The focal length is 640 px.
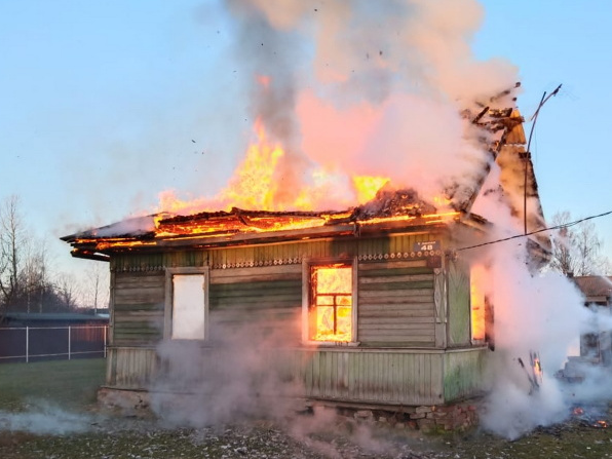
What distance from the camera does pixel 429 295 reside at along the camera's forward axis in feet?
35.8

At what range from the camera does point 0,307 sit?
44.1 m

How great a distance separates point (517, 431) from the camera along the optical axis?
10692 millimetres

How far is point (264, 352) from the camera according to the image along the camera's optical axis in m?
12.5

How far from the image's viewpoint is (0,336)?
101ft

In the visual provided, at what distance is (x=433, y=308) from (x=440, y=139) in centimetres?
311

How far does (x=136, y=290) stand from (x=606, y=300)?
51.1ft

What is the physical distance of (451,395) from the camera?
10.7 meters

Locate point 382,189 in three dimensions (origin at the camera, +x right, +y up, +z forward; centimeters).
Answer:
(140, 74, 1159)

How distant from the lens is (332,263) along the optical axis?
1198cm

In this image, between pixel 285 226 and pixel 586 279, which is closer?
pixel 285 226

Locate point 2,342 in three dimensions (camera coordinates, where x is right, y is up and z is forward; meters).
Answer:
(-14.19, -5.29, 30.75)

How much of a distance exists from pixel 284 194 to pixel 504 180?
5142 millimetres

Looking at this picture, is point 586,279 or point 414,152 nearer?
point 414,152

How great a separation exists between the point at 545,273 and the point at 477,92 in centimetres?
508

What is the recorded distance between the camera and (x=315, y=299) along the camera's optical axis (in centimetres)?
1215

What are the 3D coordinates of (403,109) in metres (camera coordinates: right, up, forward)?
(1.85, 2.29, 12.02)

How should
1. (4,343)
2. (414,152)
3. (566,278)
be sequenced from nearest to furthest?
(414,152), (566,278), (4,343)

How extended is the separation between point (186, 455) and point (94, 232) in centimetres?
653

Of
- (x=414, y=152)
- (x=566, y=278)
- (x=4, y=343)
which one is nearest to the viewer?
(x=414, y=152)

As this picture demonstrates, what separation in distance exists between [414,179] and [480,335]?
139 inches

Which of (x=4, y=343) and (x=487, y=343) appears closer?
(x=487, y=343)

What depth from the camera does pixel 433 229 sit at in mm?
10812
